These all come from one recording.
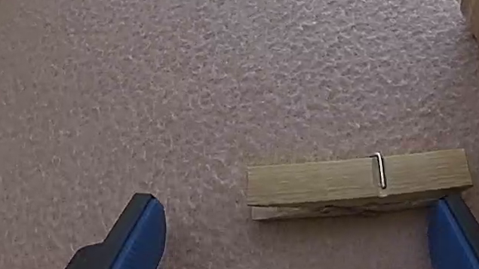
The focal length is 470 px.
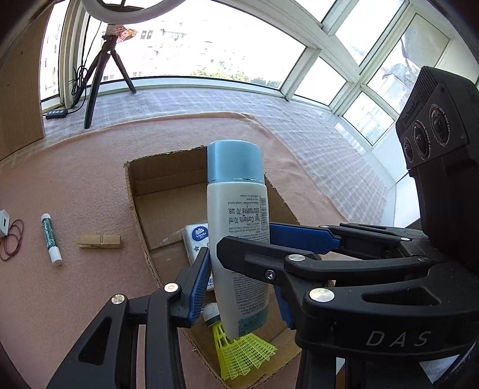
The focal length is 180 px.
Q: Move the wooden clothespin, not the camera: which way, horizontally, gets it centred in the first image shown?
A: left
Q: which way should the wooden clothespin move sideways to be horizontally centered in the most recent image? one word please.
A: right
